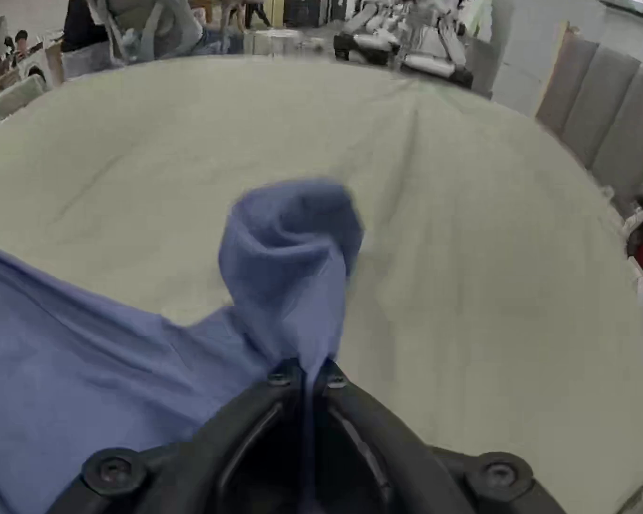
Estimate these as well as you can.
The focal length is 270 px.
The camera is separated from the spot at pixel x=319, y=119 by 35cm.
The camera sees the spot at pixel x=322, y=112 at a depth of 37cm.
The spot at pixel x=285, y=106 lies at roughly 37cm from the camera.
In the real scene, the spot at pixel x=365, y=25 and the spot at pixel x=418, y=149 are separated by 344cm, point to point.
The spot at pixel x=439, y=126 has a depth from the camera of 39cm.
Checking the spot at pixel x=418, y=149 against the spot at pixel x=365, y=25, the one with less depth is the spot at pixel x=418, y=149.
